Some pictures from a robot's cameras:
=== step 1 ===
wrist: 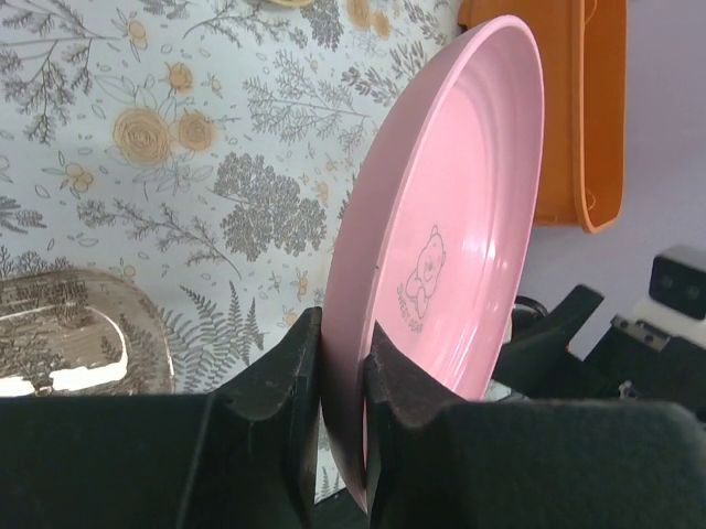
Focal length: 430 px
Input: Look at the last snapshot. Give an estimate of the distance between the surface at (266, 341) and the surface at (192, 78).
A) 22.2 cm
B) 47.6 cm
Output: A
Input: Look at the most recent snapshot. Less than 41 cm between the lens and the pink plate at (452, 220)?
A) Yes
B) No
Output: A
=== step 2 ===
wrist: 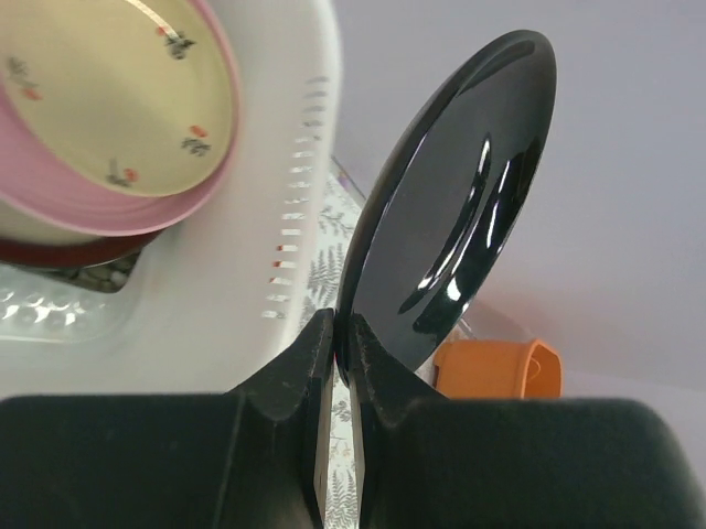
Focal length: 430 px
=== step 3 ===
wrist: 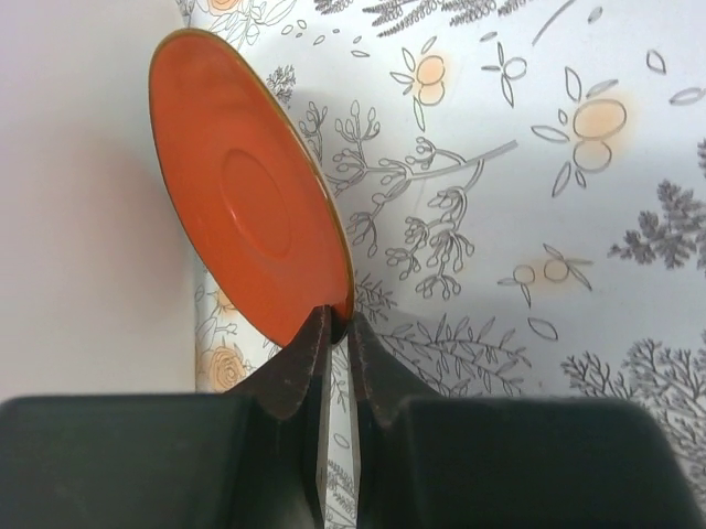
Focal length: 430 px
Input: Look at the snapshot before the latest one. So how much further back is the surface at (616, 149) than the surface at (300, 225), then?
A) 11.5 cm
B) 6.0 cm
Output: A
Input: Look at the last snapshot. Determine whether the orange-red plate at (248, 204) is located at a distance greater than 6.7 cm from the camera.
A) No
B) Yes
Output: B
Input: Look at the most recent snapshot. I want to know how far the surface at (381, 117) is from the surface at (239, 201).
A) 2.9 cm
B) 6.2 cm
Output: B
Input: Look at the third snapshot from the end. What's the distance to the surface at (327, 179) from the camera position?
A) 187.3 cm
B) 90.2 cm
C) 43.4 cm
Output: C
